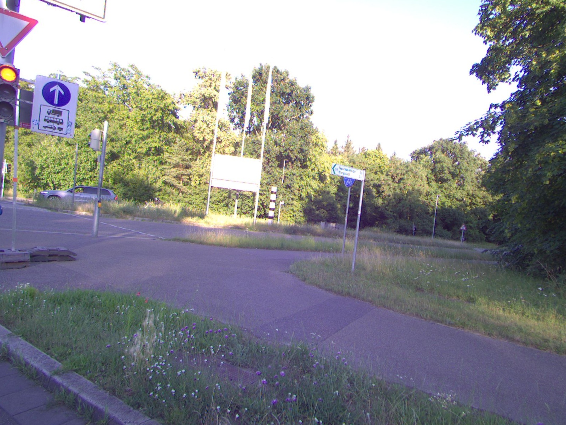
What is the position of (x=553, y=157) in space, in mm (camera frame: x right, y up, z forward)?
(6222, 1211, 7785)

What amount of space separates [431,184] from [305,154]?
30.7m

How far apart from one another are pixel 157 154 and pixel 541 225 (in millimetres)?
47407

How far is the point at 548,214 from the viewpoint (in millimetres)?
9075

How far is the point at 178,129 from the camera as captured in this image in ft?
175

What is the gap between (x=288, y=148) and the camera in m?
46.8

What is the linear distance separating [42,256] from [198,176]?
39854mm

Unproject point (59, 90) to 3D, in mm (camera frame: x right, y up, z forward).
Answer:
(-3737, 1974, 6108)

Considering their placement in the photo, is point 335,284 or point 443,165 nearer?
point 335,284

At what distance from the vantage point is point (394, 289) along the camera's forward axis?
7.28 metres

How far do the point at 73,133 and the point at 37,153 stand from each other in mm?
40101

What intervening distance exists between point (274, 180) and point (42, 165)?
2556 cm

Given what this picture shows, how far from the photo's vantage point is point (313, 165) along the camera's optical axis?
179 feet

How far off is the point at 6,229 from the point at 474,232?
77327 mm

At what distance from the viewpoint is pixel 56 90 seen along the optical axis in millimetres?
6075

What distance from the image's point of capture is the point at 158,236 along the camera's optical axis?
14038 millimetres

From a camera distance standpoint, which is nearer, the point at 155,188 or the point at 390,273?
the point at 390,273

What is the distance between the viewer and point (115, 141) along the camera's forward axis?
42.7m

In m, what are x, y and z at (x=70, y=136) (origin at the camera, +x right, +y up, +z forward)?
(-3.63, 1.25, 6.19)

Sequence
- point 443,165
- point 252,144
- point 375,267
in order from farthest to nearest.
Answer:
1. point 443,165
2. point 252,144
3. point 375,267

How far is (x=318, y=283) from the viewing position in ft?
23.7

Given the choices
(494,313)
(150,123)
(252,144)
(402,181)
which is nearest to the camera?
(494,313)

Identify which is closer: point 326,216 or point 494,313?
point 494,313
